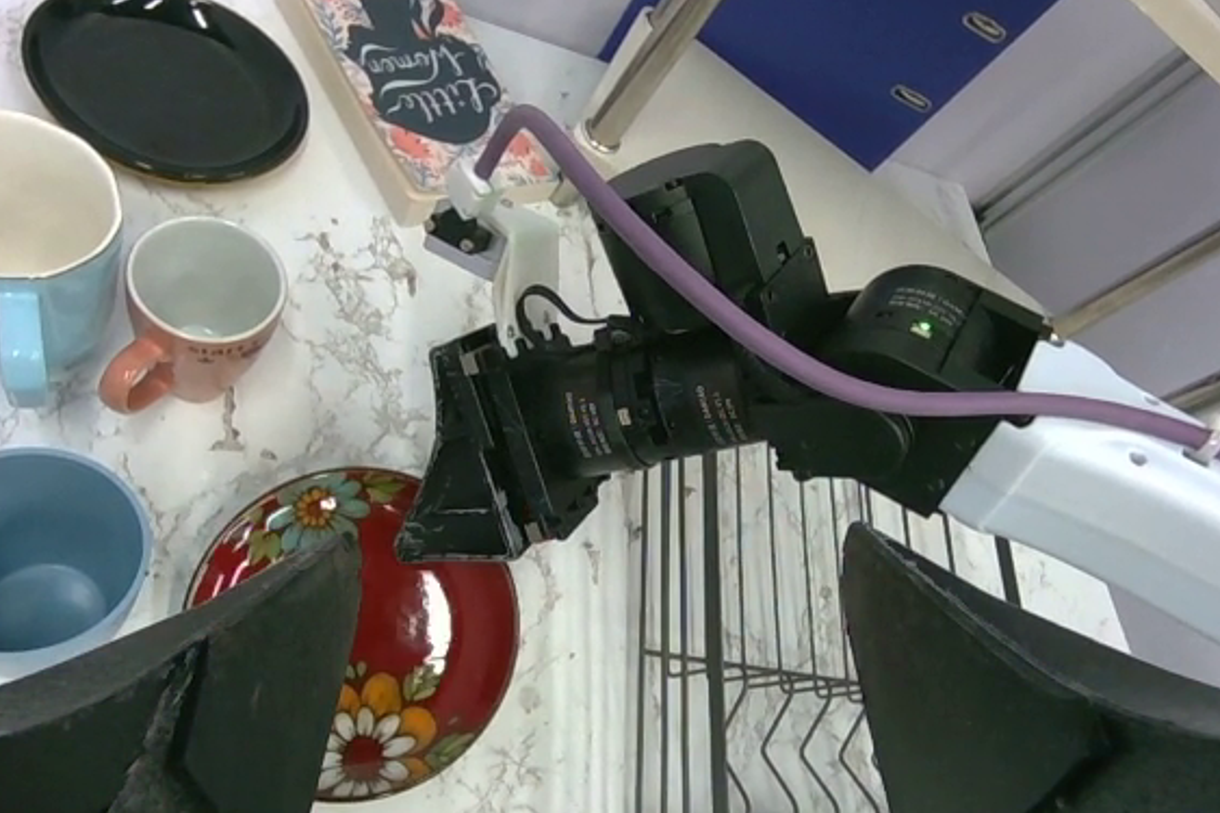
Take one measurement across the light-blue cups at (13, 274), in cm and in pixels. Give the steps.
True size ≈ 12.3 cm
Endpoints: (13, 111), (13, 402)
Size in pixels = 402 - 111 = 291 px
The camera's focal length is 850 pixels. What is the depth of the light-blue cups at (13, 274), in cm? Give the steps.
Depth = focal length × true size / size in pixels = 850 × 12.3 / 291 = 35.9 cm
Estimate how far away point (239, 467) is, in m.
0.450
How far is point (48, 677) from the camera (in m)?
0.086
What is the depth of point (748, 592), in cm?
58.0
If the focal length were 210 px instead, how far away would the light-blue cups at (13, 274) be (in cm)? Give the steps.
Depth = focal length × true size / size in pixels = 210 × 12.3 / 291 = 8.9 cm
